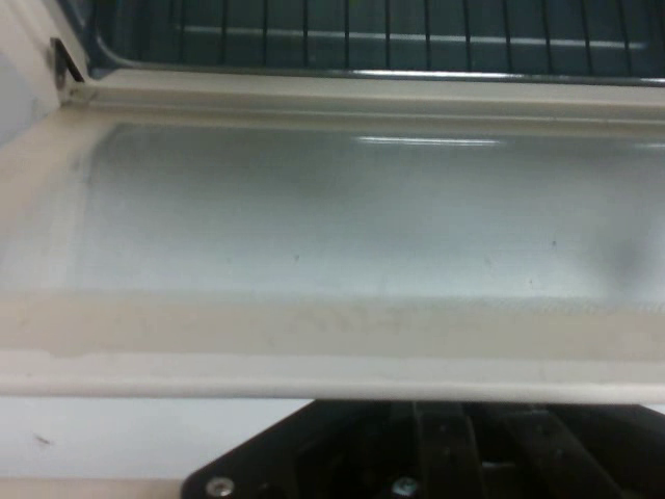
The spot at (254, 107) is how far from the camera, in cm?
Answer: Approximately 35.8 centimeters
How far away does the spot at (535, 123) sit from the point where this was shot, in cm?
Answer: Approximately 37.7 centimeters
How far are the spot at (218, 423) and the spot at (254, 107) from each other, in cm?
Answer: Approximately 17.6 centimeters
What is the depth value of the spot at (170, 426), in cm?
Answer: Approximately 33.7 centimeters
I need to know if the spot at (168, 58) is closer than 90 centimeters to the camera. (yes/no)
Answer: Yes
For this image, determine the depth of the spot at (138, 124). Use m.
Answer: Approximately 0.379 meters
